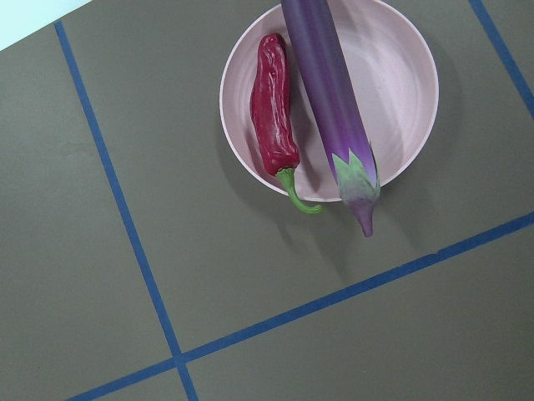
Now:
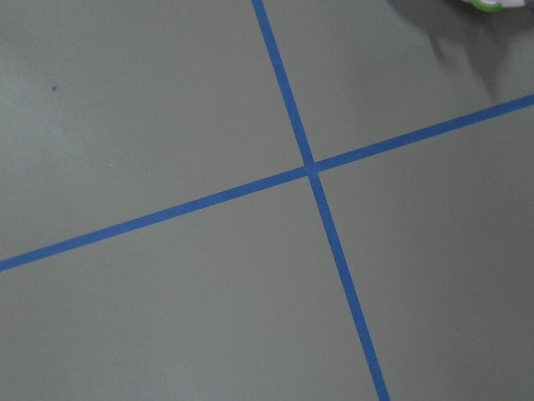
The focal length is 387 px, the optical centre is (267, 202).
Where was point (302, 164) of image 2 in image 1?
[170, 356]
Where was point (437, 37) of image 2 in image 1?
[285, 223]
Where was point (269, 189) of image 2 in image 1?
[142, 381]
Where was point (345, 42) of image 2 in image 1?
[200, 235]
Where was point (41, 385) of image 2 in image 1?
out of view
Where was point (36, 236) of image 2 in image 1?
out of view
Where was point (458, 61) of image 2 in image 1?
[307, 245]
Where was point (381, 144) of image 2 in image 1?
[242, 332]
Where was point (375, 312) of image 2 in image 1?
out of view
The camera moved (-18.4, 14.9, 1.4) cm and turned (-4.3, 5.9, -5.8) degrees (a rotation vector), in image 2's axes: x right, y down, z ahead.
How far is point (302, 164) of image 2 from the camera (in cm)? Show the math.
In image 1: (170, 356)
Lens distortion: small
Without the rotation = (170, 356) rotated by (4.3, -5.9, 5.8) degrees = (116, 315)
Shift in x = 116 − 302 = -186 px
Pixels from centre = 116 − 267 = -151 px
Depth = (focal length × move right − pixels from centre × move ahead) ÷ shift = (387 × (-18.4) − (-151) × 1.4) ÷ (-186) = (-7120.8 − (-211.4)) ÷ (-186) = -6909.4 ÷ (-186) = 37.1 cm
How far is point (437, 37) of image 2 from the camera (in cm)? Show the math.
In image 1: (285, 223)
Lens distortion: small
Without the rotation = (285, 223) rotated by (4.3, -5.9, 5.8) degrees = (244, 194)
Shift in x = 244 − 437 = -193 px
Pixels from centre = 244 − 267 = -23 px
Depth = (focal length × move right − pixels from centre × move ahead) ÷ shift = (387 × (-18.4) − (-23) × 1.4) ÷ (-193) = (-7120.8 − (-32.2)) ÷ (-193) = -7088.6 ÷ (-193) = 36.7 cm
